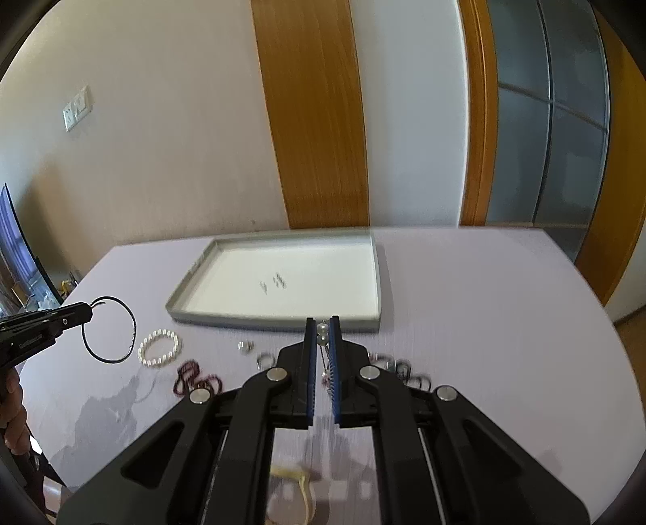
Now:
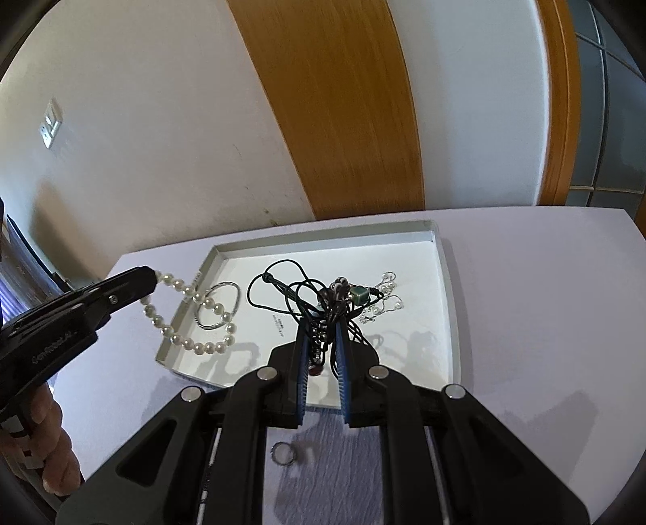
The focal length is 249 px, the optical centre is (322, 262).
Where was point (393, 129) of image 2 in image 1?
[351, 169]
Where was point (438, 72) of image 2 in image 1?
[387, 132]
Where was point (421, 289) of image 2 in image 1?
[360, 270]
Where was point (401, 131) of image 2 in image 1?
[356, 171]
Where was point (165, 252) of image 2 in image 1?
[159, 247]
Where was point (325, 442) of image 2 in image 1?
hidden
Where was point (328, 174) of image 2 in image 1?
[304, 196]
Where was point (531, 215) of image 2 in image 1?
[449, 232]
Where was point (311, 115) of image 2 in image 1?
[299, 154]
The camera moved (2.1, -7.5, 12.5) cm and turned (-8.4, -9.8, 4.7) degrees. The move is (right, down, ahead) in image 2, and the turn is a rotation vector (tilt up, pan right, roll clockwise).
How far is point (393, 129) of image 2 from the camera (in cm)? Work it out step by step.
In image 1: (351, 169)
Lens distortion: too large to triangulate
Depth by eye: about 25.3 cm
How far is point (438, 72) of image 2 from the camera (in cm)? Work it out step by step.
In image 1: (387, 132)
Lens distortion: too large to triangulate
Depth by eye: about 19.6 cm
